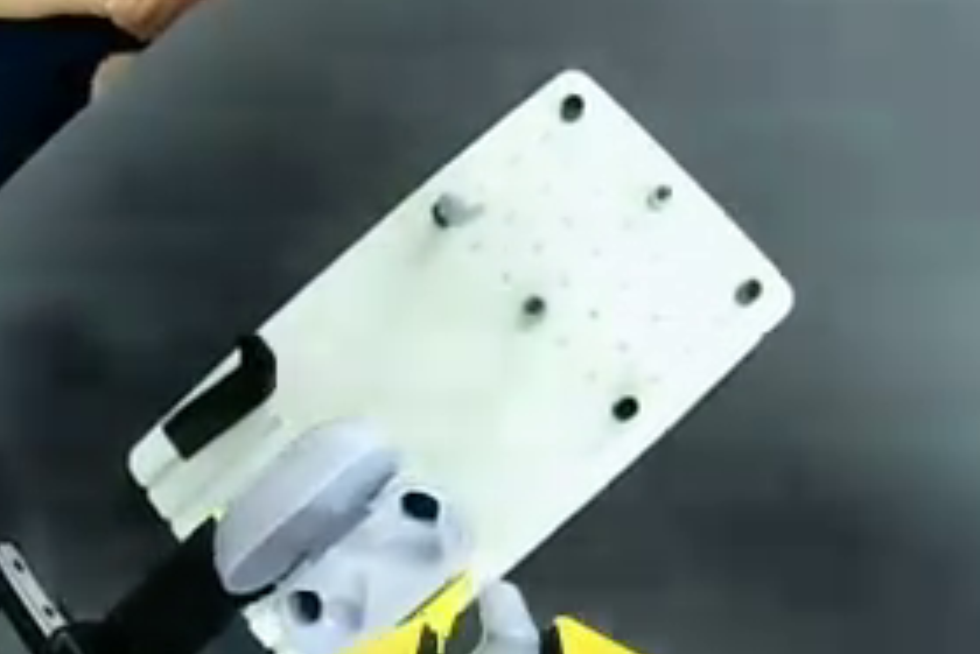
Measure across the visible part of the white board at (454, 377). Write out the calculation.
Actual span ≈ 15.9 cm
Opposite edges: (345, 256), (576, 513)
Span in pixels = sqrt((576 - 345)^2 + (513 - 256)^2) = 346 px
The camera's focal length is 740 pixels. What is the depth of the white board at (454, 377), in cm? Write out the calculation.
Depth = focal length * actual span / span in pixels = 740 * 15.9 / 346 = 34.0 cm
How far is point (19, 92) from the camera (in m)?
0.65
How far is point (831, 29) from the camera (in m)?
0.36
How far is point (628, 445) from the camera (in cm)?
32.8
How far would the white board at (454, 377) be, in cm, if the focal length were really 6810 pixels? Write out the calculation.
Depth = focal length * actual span / span in pixels = 6810 * 15.9 / 346 = 312.9 cm
